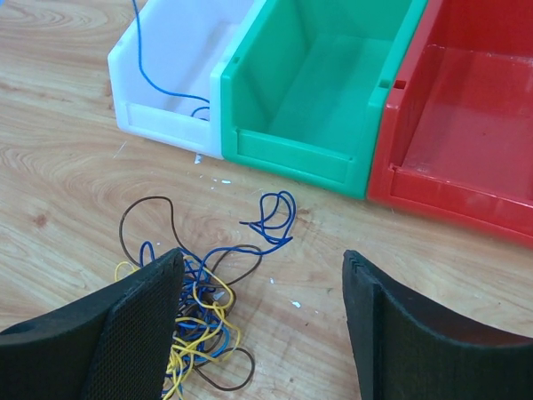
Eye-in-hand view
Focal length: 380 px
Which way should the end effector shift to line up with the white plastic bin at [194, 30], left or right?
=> left
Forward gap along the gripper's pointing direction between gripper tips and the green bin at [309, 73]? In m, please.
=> 0.250 m
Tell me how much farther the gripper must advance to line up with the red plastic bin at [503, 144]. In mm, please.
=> 139 mm
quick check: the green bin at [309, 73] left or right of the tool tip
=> right
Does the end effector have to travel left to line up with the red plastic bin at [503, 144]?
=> no
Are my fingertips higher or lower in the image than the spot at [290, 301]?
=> higher
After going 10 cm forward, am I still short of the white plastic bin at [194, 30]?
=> yes
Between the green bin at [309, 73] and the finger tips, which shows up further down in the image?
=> the finger tips
